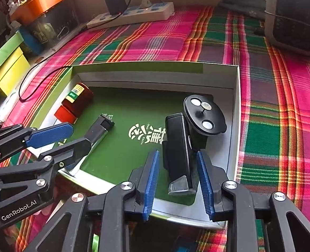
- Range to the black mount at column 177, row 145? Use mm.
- 121mm from the camera.
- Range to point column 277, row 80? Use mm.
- 162mm from the camera.
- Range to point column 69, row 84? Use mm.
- 231mm from the camera.
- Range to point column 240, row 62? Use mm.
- 194mm from the camera.
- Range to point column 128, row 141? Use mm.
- 169mm from the camera.
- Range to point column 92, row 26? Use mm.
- 391mm from the camera.
